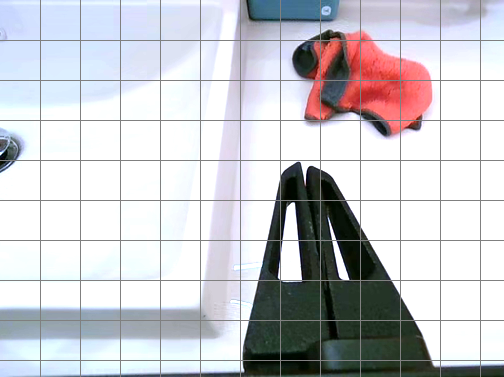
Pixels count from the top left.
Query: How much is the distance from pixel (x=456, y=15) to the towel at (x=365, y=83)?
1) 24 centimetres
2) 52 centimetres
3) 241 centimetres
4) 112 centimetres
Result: 1
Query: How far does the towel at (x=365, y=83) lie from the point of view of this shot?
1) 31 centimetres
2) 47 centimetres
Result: 1
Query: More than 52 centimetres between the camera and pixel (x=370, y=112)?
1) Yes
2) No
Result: 2
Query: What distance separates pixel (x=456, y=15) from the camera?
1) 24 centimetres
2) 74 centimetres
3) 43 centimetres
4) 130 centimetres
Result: 3
